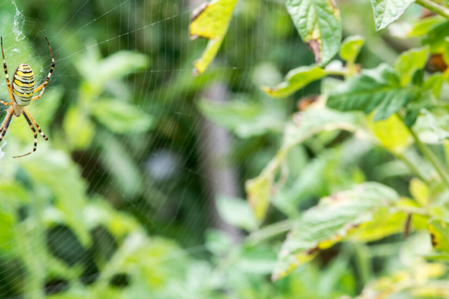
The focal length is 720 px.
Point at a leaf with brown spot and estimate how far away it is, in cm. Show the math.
Location: (338, 224)
Endpoints: (272, 272), (396, 193)
Apparent size = √((396 − 272)² + (272 − 193)²) = 147 px
Physical size ≈ 5.8 cm
Distance from the camera = focal length × physical size / apparent size = 720 × 5.8 / 147 = 28.4 cm
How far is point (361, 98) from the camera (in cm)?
27.4
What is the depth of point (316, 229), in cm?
28.4
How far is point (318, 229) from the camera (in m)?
0.284
